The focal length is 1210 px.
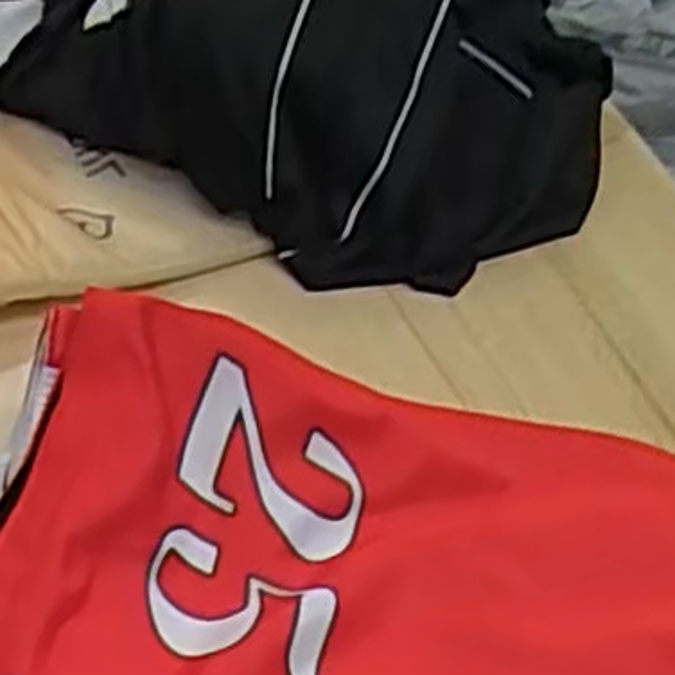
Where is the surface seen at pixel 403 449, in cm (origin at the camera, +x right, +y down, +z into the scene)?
(2.2, 3.9, 41.9)

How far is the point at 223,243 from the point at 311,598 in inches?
9.25

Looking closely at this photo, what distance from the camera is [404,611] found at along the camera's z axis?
14.75 inches

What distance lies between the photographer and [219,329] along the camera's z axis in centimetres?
40.5

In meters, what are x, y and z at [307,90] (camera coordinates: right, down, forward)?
(-0.014, -0.109, 0.554)

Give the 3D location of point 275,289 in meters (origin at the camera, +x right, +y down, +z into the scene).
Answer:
(-0.029, -0.022, 0.562)

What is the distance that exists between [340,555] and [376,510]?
0.90 inches

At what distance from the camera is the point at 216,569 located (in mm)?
372

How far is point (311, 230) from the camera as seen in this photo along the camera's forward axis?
1.837 feet

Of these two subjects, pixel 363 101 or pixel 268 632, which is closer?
pixel 268 632

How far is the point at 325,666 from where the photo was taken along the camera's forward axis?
353 millimetres

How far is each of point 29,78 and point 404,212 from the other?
0.206m

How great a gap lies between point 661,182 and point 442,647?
379 mm

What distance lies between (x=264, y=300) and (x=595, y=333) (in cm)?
15.2

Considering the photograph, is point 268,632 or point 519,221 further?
point 519,221

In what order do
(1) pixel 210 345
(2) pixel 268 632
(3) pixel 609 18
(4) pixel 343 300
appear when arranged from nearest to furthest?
(2) pixel 268 632
(1) pixel 210 345
(4) pixel 343 300
(3) pixel 609 18

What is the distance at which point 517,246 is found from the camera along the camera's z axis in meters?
0.602

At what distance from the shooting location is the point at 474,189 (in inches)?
23.19

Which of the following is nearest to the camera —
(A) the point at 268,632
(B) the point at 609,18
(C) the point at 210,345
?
(A) the point at 268,632

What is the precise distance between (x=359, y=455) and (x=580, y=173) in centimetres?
28.0

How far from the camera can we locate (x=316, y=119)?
1.820 feet

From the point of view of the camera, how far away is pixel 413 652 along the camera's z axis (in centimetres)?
36.5

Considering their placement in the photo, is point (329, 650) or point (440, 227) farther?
point (440, 227)
